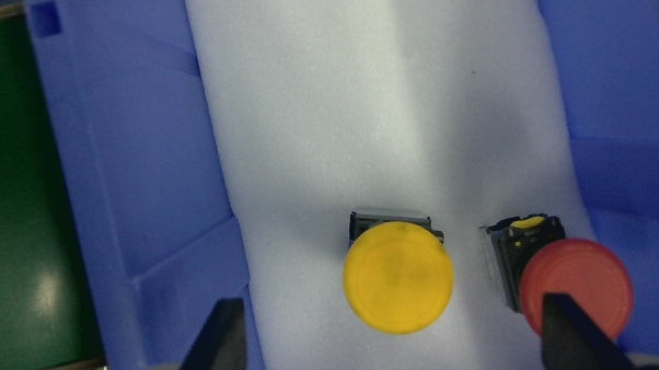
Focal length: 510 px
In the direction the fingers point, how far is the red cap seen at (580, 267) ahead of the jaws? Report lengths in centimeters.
2.0 centimeters

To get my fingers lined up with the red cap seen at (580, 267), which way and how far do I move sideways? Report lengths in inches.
right 2.7 inches

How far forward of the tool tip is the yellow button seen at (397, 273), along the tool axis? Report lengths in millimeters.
19 millimeters

